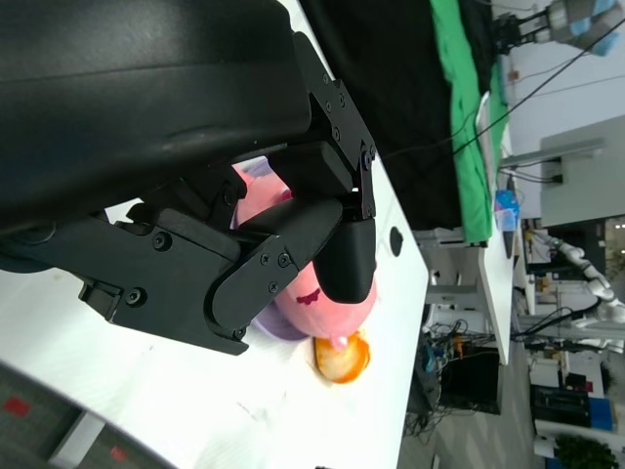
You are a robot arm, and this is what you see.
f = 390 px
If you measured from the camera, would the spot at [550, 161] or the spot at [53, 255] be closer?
the spot at [53, 255]
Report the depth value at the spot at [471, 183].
approx. 38.9 inches
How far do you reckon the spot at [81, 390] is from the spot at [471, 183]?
approx. 37.3 inches
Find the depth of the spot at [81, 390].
approx. 10.1 inches
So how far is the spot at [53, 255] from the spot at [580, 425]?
approx. 261.7 inches
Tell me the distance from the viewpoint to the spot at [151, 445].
approx. 11.7 inches
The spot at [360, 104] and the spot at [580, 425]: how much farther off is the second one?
approx. 162.8 inches
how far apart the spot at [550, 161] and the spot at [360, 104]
approx. 37.3 inches
